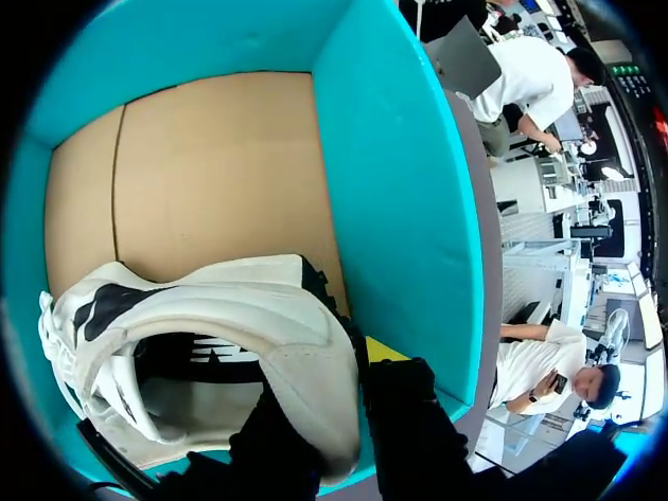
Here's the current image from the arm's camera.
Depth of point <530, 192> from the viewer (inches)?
Approximately 47.5 in.
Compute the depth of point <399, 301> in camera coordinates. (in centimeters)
Approximately 13.1 cm.
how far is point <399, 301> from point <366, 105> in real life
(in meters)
Approximately 0.126 m.
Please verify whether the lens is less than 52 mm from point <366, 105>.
No.
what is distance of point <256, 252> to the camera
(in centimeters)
Approximately 17.5 cm.
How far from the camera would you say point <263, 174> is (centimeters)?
Approximately 17.6 cm.
